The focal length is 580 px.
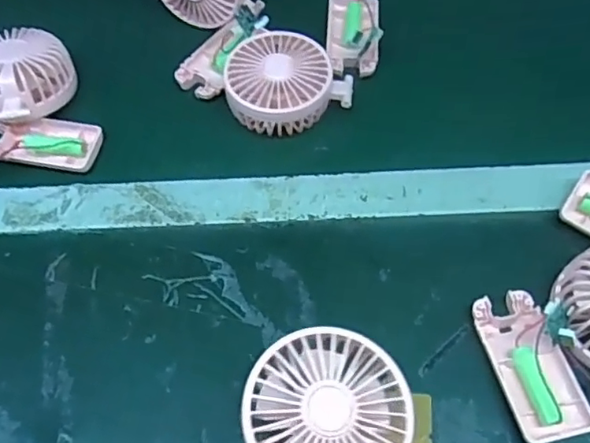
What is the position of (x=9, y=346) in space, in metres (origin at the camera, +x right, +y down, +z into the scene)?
(-0.196, 0.086, 0.389)

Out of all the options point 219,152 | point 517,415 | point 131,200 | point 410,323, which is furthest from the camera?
point 219,152

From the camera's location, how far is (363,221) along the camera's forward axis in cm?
44.2

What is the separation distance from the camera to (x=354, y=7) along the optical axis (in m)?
0.554

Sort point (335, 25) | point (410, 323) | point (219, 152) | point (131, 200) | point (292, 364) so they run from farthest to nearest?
point (335, 25), point (219, 152), point (131, 200), point (410, 323), point (292, 364)

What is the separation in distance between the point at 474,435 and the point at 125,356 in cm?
23.1

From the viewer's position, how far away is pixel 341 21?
550mm

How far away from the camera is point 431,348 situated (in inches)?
15.54

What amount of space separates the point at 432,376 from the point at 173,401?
169 millimetres

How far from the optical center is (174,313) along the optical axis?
406 mm

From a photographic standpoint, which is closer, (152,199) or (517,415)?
(517,415)

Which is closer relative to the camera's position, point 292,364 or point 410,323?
point 292,364

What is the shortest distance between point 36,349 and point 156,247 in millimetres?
108

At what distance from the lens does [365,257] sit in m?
0.430

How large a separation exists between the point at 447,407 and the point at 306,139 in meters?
0.236

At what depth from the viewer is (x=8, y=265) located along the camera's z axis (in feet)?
1.377

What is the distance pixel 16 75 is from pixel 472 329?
39.8 cm

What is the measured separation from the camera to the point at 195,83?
511 mm

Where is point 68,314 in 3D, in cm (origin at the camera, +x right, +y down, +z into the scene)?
(-16.0, 6.6, 40.4)

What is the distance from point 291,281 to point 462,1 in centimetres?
40.9

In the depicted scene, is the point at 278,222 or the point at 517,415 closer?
the point at 517,415

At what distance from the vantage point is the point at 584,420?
36.1 centimetres

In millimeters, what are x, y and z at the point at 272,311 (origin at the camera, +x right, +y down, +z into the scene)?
(-16, 63, 405)
